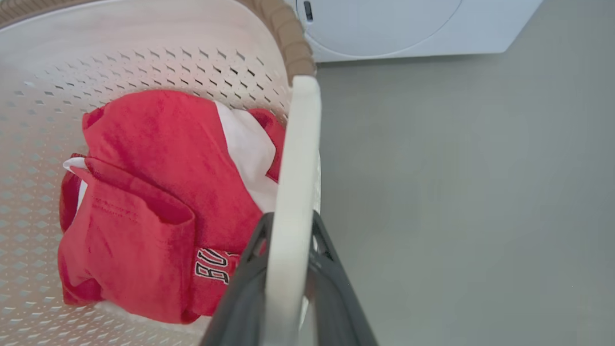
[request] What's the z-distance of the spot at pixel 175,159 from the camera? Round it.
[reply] 19 cm or so.
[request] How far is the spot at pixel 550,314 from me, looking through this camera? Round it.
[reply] Maybe 24 cm.
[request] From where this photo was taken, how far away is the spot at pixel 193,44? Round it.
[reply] It's 16 cm away.
